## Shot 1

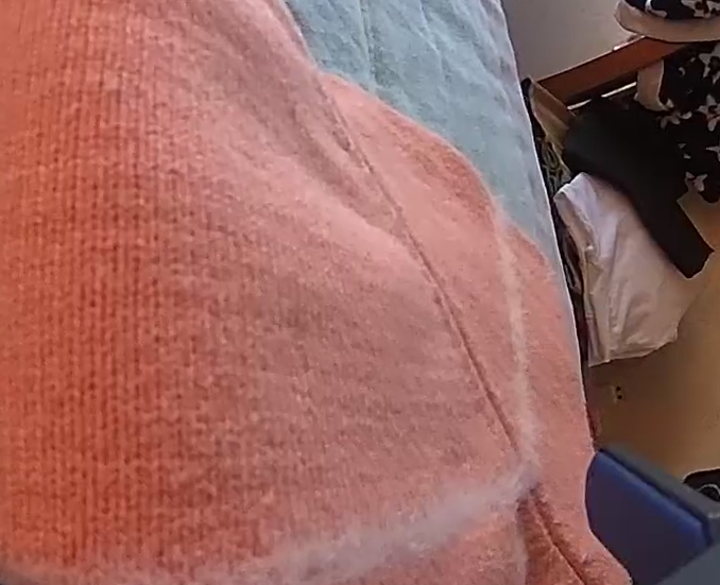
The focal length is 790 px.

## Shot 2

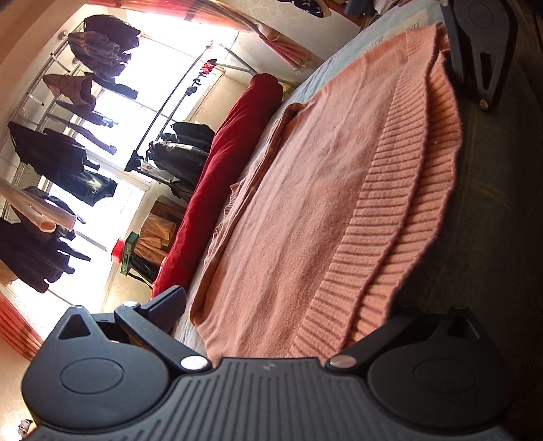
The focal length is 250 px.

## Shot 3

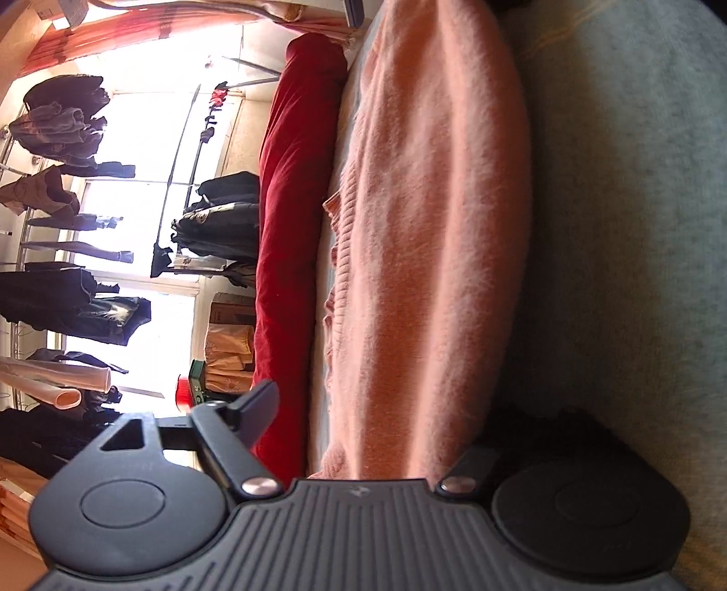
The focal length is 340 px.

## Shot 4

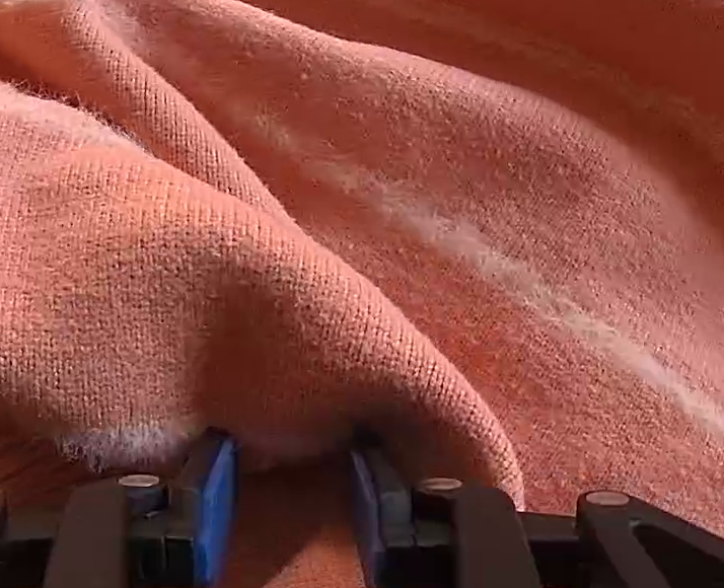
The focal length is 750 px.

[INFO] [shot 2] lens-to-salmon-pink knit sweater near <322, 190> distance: 8.5 in
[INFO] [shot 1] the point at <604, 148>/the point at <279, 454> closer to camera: the point at <279, 454>
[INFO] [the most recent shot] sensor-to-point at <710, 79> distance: 7.0 in
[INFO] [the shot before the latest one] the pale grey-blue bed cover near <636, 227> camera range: 2.4 in
